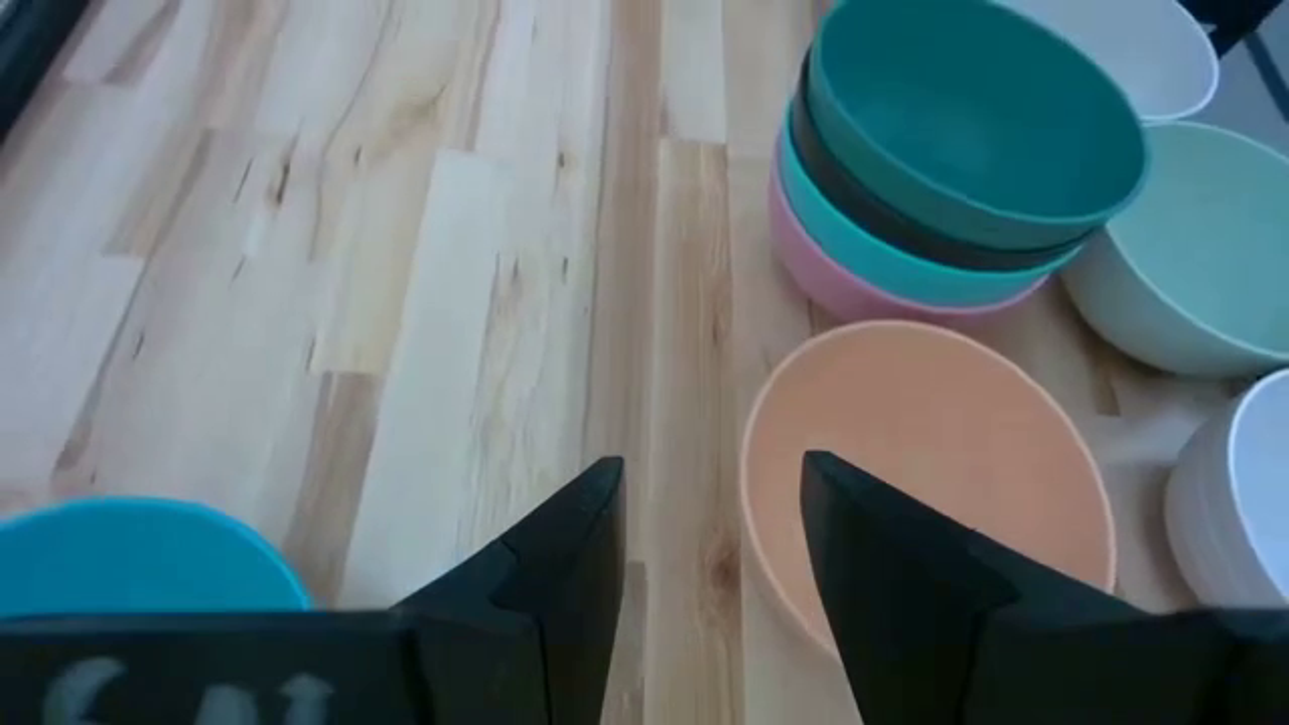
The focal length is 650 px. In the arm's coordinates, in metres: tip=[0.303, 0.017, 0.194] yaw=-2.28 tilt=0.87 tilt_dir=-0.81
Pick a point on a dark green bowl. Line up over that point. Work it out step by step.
Dark green bowl: at (973, 117)
Where the gripper would land: (623, 638)
Offset right in the image ~ 0.177 m
Offset up in the image ~ 0.250 m
Image right, in the arm's axes = (cos(yaw), sin(yaw)) = (cos(-2.28), sin(-2.28)) = (-0.651, -0.759)
Image up, in the arm's axes = (-sin(yaw), cos(yaw)) = (0.759, -0.651)
Move = offset right * image right + offset up * image up = 0.177 * (-0.651, -0.759) + 0.250 * (0.759, -0.651) = (0.075, -0.297) m
New position = tip + move = (0.303, 0.017) + (0.075, -0.297) = (0.378, -0.280) m
Distance to move = sqrt(0.075**2 + (-0.297)**2) = 0.306 m
Lined up already (within 0.02 m)? 0.306 >= 0.02, so no
